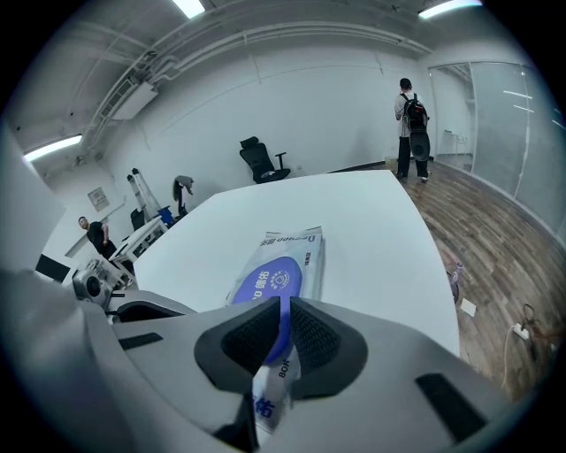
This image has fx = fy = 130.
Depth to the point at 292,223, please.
Approximately 28.7 cm

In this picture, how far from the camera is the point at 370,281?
Approximately 14.0 cm

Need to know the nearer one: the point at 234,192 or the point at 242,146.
The point at 234,192

